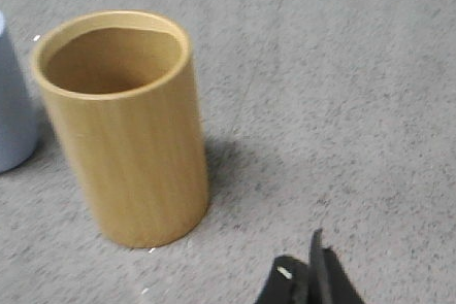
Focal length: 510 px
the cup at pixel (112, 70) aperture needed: 77mm
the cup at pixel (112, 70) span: 148mm
